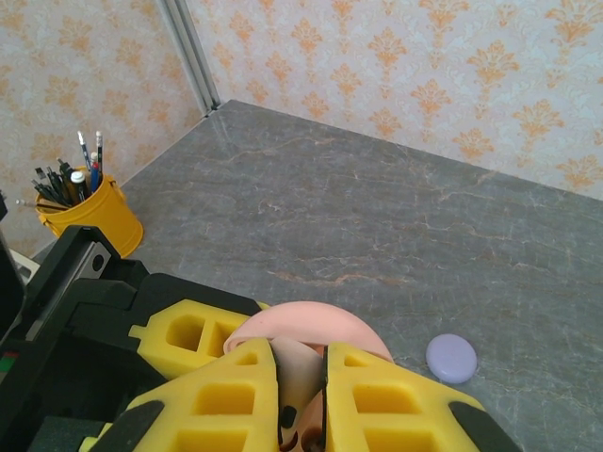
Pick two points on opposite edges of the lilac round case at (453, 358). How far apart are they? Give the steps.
Real span ~ 5.0 cm
Edges: (426, 358), (477, 358)
Span in the image = 477 - 426 = 51 px
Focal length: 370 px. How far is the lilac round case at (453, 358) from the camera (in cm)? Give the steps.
Distance from the camera = focal length * real span / span in the image = 370 * 5.0 / 51 = 36.3 cm
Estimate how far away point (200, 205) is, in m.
0.60
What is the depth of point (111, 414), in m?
0.12
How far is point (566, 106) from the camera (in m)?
0.44
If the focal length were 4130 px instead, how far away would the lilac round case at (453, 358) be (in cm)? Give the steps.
Distance from the camera = focal length * real span / span in the image = 4130 * 5.0 / 51 = 404.9 cm
